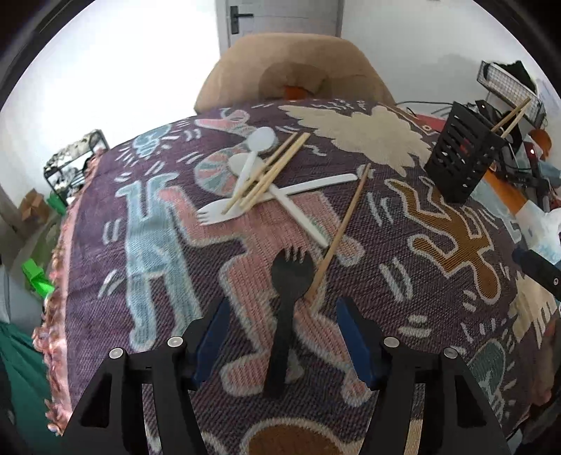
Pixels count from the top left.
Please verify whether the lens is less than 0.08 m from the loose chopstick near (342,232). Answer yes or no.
no

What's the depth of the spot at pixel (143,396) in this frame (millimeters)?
I'd estimate 110 mm.

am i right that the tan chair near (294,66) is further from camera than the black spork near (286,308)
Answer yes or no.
yes

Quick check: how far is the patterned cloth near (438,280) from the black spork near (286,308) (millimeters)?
Just about 150 mm.

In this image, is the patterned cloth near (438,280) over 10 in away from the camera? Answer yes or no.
no

